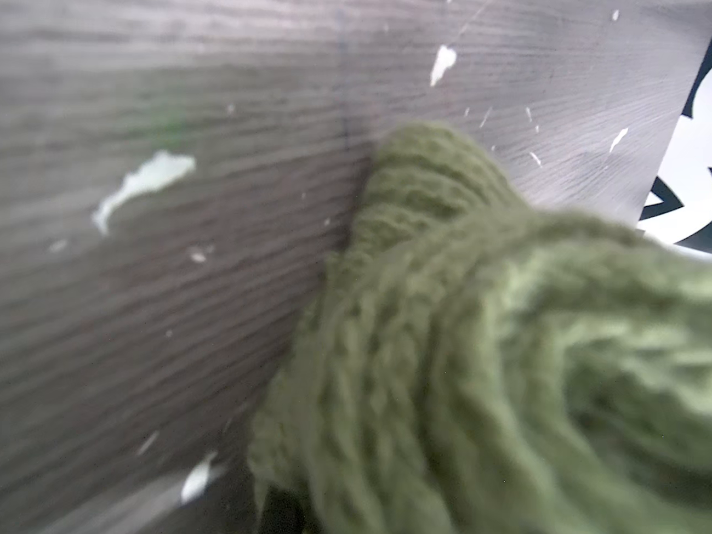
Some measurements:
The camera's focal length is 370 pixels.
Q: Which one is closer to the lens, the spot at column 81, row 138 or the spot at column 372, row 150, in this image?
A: The spot at column 81, row 138 is the nearer one.
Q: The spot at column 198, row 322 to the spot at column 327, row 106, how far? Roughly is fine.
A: Estimated: 4 cm.
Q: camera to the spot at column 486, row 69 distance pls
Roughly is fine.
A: 11 cm, roughly.
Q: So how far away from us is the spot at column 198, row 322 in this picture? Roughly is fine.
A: That's 6 cm.
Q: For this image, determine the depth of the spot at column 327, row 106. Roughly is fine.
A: It's 7 cm away.
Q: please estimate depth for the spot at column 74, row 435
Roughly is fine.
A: It's 5 cm away.
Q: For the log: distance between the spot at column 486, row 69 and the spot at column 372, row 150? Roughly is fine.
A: It comes to 5 cm.
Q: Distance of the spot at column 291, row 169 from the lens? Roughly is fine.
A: It's roughly 6 cm from the lens.
